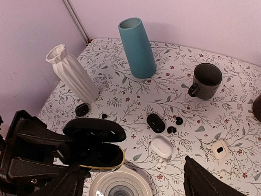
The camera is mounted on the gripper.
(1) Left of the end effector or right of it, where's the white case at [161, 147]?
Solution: right
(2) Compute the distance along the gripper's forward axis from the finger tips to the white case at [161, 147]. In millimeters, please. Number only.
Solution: 202
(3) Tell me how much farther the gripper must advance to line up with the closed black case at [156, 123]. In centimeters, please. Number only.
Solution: 26.6
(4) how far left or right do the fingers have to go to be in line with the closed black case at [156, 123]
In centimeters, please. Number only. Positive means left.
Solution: -7.3
